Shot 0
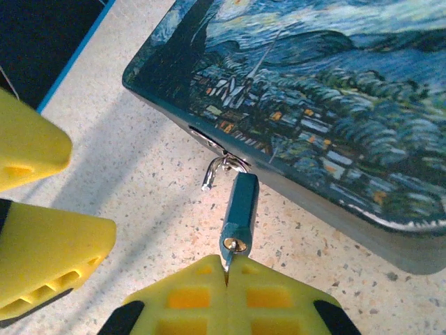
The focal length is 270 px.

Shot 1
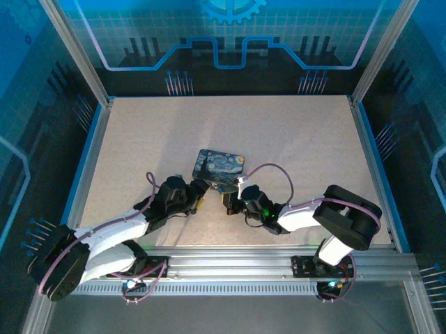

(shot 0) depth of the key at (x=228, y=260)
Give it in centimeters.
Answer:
8.7 cm.
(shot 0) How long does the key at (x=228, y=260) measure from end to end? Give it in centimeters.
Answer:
3.0 cm.
